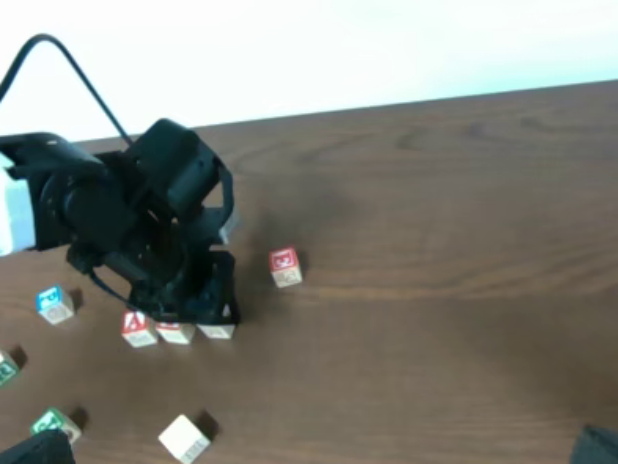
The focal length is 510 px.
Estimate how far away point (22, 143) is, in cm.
34.6
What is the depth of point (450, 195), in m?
0.625
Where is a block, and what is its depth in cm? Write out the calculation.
Position in the image: (184, 441)
Endpoints: (169, 426), (198, 455)
Apparent size = √((198 − 169)² + (455 − 426)²) = 41 px
Real size ≈ 3.9 cm
Depth = focal length × real size ÷ apparent size = 510 × 3.9 ÷ 41 = 48.5 cm
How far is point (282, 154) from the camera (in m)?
0.732
